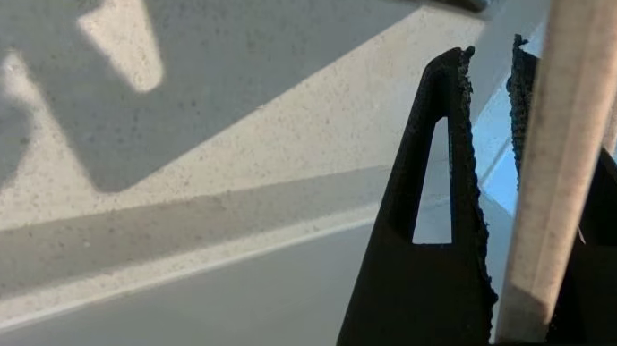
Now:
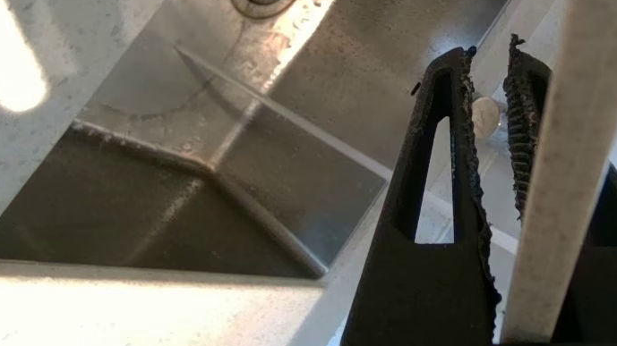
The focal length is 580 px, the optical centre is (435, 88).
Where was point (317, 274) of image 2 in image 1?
[478, 5]
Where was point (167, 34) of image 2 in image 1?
out of view
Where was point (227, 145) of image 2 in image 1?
out of view
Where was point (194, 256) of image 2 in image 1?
out of view
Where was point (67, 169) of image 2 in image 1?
out of view
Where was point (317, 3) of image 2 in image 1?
out of view
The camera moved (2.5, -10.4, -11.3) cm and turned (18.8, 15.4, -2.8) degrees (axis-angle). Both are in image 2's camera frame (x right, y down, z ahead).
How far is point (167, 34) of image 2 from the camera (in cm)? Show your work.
Same point in image 1: out of view, so can't triangulate
Depth ~ 56.2 cm
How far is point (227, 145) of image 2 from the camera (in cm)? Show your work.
Same point in image 1: out of view, so can't triangulate
Depth ~ 69.1 cm
